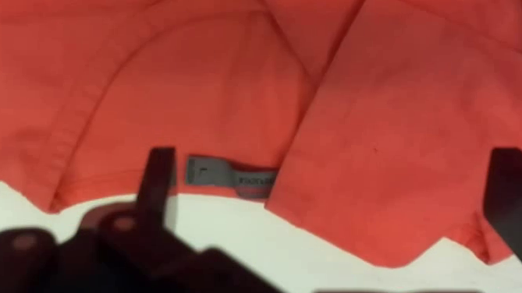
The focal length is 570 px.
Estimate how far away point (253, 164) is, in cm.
25.8
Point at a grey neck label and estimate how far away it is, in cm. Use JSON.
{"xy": [211, 172], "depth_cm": 25.7}
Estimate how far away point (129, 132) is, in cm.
25.7
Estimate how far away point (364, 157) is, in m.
0.247
